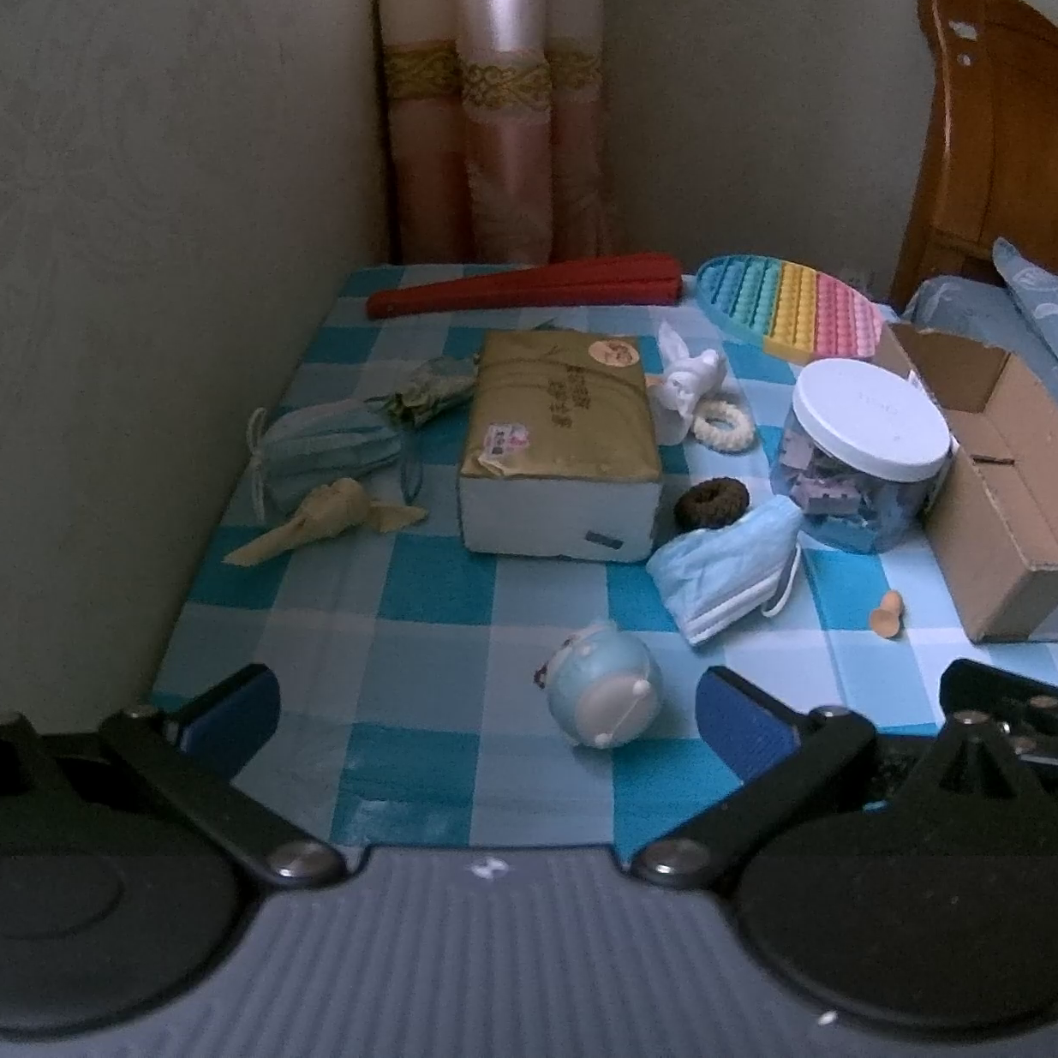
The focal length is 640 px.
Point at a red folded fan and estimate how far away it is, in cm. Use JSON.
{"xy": [531, 288], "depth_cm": 51.8}
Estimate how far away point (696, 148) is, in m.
1.01
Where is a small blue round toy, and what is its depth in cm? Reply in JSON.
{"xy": [604, 695], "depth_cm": 22.5}
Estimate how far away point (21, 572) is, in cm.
19.0
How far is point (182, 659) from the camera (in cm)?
28.4
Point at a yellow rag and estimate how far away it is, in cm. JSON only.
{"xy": [325, 521], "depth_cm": 32.2}
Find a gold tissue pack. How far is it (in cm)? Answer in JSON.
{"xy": [561, 442], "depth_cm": 29.5}
